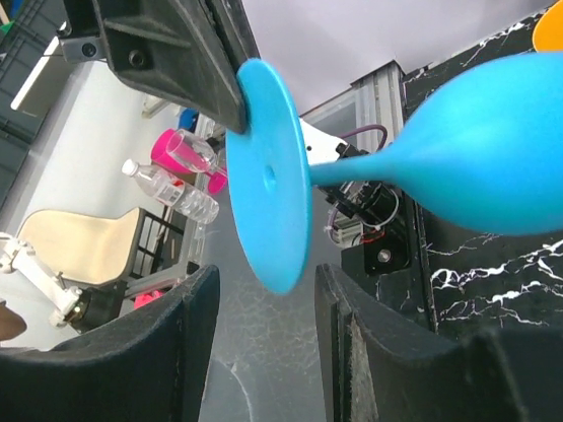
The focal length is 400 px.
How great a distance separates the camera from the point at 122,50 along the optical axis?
0.566ft

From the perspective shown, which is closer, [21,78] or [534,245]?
[534,245]

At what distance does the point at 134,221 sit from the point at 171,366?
2077 mm

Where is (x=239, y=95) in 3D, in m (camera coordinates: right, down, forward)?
(-0.014, -0.039, 0.137)

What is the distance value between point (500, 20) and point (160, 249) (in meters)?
2.120

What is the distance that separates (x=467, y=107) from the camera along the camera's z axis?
143mm

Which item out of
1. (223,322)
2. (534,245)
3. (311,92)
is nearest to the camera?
(534,245)

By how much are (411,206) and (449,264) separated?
0.109 meters

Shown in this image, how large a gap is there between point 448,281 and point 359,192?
0.158 meters

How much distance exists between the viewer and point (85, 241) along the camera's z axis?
213.9 cm

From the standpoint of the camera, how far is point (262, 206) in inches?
5.56

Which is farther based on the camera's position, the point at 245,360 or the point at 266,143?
the point at 245,360

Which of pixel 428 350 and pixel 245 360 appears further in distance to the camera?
pixel 245 360

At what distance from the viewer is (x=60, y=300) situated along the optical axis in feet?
3.170

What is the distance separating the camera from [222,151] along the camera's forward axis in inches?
40.77

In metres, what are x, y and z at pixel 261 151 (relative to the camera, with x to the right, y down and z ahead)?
(-0.007, -0.020, 0.136)

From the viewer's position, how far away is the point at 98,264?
212.0 cm

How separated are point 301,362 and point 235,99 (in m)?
0.523

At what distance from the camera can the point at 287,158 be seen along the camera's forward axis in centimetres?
11.9

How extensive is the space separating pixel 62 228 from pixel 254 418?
185.6 centimetres

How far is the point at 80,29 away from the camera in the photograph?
17.7 cm

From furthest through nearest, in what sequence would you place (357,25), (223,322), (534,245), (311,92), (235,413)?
(311,92), (223,322), (357,25), (235,413), (534,245)

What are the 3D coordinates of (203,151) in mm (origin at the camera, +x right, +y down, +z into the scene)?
(-171, -129, 882)
